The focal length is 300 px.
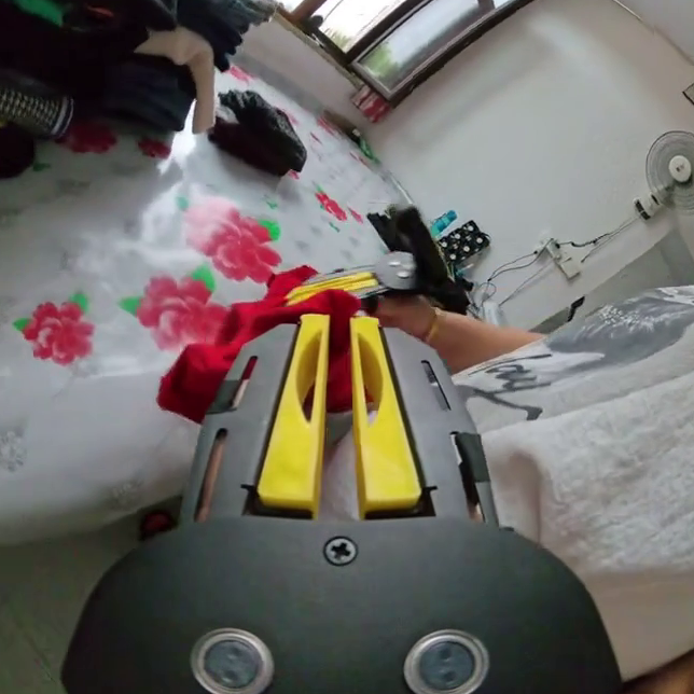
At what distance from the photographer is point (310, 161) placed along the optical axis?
1.362 metres

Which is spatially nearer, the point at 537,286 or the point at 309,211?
the point at 309,211

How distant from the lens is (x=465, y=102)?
6.774 feet

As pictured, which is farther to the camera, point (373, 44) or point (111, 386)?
point (373, 44)

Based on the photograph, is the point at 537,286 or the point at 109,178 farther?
the point at 537,286

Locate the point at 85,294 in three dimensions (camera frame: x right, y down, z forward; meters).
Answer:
(-0.396, -0.068, 0.354)

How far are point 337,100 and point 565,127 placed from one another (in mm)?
2092

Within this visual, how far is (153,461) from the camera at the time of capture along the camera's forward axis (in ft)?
1.107

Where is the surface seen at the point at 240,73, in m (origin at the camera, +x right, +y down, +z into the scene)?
(-0.717, -1.779, 1.415)

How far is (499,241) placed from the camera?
2222 mm

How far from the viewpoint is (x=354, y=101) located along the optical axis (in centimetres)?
233.2

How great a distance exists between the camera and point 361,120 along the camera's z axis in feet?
8.450

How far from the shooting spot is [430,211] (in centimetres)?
248.7

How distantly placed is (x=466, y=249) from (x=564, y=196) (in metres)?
0.952

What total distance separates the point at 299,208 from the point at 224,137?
1.154 feet

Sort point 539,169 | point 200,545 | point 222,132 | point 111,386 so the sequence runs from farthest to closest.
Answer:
1. point 539,169
2. point 222,132
3. point 111,386
4. point 200,545

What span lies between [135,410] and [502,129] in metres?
2.993

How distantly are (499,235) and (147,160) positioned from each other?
2.460 m

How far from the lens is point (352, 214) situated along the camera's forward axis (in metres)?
1.343

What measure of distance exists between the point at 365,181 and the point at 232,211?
1.510 m

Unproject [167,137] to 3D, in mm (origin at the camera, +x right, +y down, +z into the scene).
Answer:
(-514, -577, 636)

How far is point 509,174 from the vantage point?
2.051 m

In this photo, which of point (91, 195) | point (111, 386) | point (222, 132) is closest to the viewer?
point (111, 386)
